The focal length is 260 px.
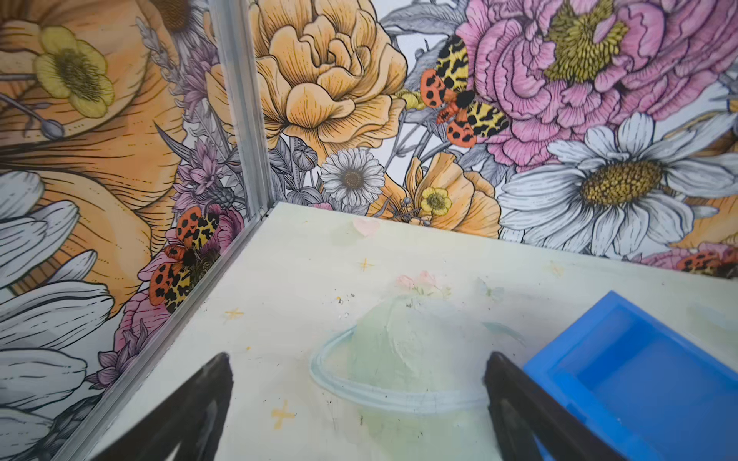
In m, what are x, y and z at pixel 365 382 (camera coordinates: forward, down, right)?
(0.282, 0.162, 0.004)

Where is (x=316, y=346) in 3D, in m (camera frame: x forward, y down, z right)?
(0.308, 0.137, -0.055)

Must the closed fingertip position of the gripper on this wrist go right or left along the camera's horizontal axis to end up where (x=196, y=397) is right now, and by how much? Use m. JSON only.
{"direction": "left", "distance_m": 0.045}

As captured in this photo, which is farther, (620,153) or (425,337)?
(620,153)

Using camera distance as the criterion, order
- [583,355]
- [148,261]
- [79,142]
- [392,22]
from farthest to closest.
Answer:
[392,22], [148,261], [583,355], [79,142]

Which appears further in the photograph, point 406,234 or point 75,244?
point 406,234

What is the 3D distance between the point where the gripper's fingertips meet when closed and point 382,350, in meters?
0.236

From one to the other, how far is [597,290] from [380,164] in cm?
40.4

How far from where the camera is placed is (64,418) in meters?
0.257

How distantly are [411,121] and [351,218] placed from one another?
7.77 inches

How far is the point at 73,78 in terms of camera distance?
0.225m

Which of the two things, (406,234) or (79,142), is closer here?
(79,142)

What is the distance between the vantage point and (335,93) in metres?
0.434

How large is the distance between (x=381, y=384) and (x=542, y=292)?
0.953ft

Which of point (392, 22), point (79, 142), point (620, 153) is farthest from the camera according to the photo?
point (620, 153)

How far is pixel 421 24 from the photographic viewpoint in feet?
1.205

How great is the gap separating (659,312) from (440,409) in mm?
386

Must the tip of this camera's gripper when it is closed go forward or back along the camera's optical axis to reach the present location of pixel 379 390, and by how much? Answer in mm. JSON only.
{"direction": "forward", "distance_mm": 183}

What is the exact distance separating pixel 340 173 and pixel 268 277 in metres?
0.230

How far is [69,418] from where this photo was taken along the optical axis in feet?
0.857

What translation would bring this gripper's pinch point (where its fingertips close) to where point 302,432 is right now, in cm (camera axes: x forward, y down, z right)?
(15.0, 13.4, -5.5)

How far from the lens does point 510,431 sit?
84 millimetres

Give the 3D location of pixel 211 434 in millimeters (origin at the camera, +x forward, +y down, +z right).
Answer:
(80, 61, -47)

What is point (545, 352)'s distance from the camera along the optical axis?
0.202 meters

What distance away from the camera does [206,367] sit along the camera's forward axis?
3.19 inches

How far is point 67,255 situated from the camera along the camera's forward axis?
0.240 metres

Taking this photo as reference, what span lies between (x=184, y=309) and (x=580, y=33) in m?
0.657
